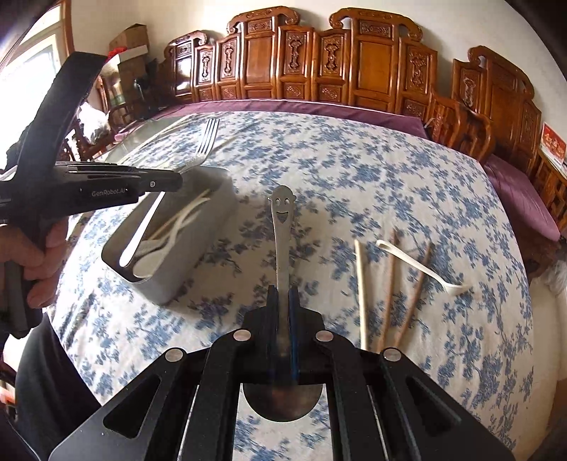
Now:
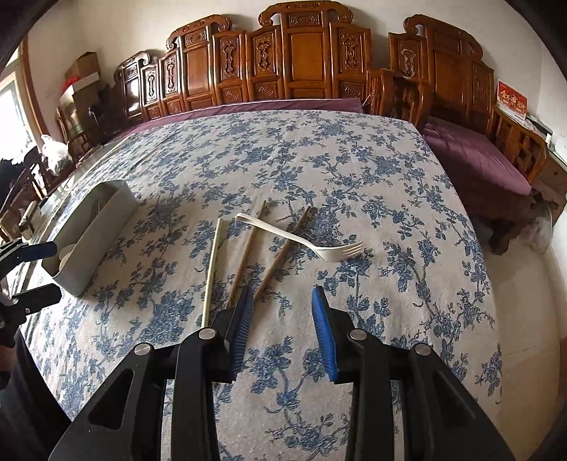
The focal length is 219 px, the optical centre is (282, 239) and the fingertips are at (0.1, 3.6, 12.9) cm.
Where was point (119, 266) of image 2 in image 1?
[230, 276]
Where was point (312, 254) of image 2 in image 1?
[439, 287]
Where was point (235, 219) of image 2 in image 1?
[373, 243]
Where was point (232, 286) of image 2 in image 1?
[384, 313]
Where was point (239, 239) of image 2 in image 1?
[380, 266]
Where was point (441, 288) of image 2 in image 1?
[508, 322]
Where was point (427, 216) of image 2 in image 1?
[501, 261]
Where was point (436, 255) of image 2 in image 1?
[506, 295]
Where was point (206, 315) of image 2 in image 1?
[366, 341]
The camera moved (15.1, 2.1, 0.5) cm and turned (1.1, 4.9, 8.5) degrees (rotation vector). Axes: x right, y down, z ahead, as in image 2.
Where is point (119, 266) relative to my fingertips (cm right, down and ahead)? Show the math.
Same point in image 1: (230, 276)
Lens distortion: too large to triangulate
Depth by eye ≈ 24.1 cm
Right of the camera ≈ -22.7 cm
Down from the camera ≈ 3.8 cm
From the fingertips = (right, down, depth) - fingertips = (-22.7, 3.8, 24.1) - (0.1, 3.6, 12.9) = (-22.8, 0.2, 11.2) cm
Is that point where the fingertips would close? no
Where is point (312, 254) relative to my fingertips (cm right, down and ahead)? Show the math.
Same point in image 1: (439, 287)
Lens distortion: too large to triangulate
Depth by eye ≈ 22.7 cm
Right of the camera = (x - centre x) · depth / focal length = (312 - 282) · 22.7 / 219 = 3.1 cm
Down from the camera = (y - centre y) · depth / focal length = (254 - 239) · 22.7 / 219 = 1.6 cm
From the fingertips = (right, down, depth) - fingertips = (3.1, 1.6, 22.7) - (0.1, 3.6, 12.9) = (3.0, -2.0, 9.8) cm
Is that point where the fingertips would close? no
